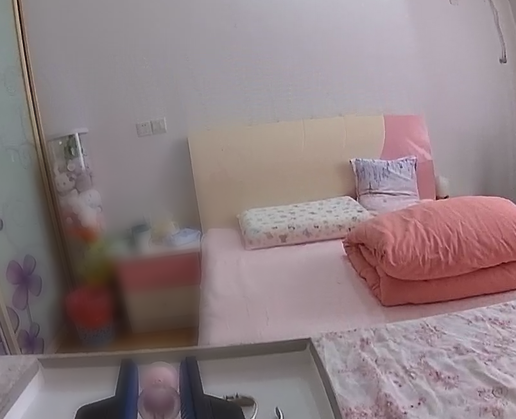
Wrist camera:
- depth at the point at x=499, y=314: 0.47 meters.
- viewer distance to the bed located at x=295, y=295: 1.34 meters.
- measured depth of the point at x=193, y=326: 2.04 meters.
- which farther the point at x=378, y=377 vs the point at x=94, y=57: The point at x=94, y=57.
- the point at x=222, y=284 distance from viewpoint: 1.49 meters.
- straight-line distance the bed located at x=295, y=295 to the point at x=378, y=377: 0.97 meters.
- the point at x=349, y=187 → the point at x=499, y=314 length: 1.85 meters.
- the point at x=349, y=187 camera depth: 2.30 meters.
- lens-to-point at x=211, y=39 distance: 2.18 meters.
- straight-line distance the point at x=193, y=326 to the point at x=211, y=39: 1.64 meters.
